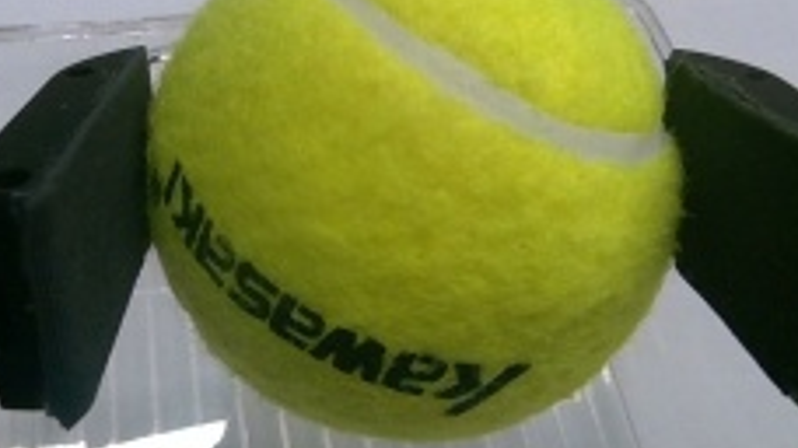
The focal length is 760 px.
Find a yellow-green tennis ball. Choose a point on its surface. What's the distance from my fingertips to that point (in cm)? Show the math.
Where the fingertips would meet: at (390, 135), depth: about 10.8 cm
Yellow-green tennis ball: at (414, 173), depth: about 8.1 cm
Ahead = object depth - fingertip depth = 8.1 - 10.8 = -2.7 cm
Right of the fingertips: about 0.1 cm
Down from the fingertips: about 0.5 cm
Total distance = sqrt(ahead^2 + right^2 + down^2) = sqrt((-2.7)^2 + 0.1^2 + 0.5^2) = 2.7 cm
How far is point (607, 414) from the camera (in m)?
0.20
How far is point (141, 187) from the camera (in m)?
0.10
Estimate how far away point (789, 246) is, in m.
0.08
